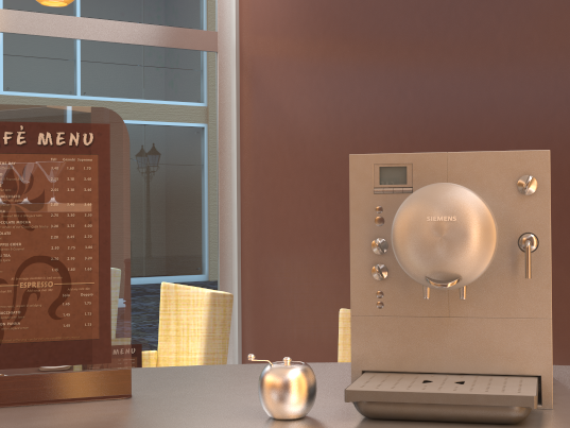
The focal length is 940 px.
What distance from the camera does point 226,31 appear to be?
6676 millimetres

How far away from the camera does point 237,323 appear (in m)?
6.63

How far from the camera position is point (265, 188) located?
6301 mm

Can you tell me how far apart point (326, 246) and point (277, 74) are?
1259 mm

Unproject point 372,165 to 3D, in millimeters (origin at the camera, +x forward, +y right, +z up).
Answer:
(1281, 119, 67)

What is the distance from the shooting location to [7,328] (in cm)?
133

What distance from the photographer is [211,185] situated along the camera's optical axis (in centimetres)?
663

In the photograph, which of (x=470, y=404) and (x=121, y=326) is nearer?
(x=470, y=404)

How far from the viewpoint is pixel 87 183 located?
136 cm

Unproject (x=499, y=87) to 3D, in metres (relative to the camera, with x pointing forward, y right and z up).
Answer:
(4.11, 0.95, 0.56)

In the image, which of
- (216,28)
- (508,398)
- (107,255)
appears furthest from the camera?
(216,28)

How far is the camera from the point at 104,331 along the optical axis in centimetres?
136

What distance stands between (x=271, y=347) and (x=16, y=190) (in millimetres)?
5014

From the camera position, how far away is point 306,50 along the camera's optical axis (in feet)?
19.1

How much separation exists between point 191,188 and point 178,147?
298 millimetres

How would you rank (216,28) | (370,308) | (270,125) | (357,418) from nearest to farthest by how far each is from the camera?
(357,418)
(370,308)
(270,125)
(216,28)

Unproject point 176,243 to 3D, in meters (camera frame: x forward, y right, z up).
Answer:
(6.50, -0.74, -0.20)

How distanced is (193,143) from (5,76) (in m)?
1.31

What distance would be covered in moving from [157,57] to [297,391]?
5488mm

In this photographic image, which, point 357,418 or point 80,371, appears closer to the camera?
point 357,418

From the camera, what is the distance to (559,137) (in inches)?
145

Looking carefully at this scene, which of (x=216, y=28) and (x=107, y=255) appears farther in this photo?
(x=216, y=28)

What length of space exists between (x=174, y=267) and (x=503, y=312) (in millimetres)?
5364
